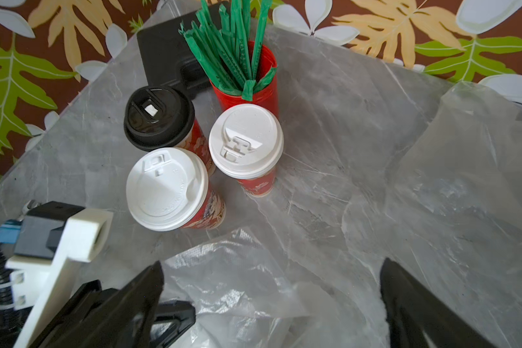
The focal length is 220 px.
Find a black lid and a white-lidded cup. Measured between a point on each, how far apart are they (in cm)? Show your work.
Black lid: pixel (159, 120), depth ≈ 26.4 cm
White-lidded cup: pixel (174, 199), depth ≈ 22.8 cm
Difference across the image ≈ 8.9 cm
Depth difference = 26.4 - 22.8 = 3.6 cm
Straight-line distance = √(difference across the image² + depth difference²) = √(8.9² + 3.6²) = 9.6 cm
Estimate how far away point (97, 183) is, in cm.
43.5
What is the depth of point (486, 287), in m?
0.337
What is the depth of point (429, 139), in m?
0.383
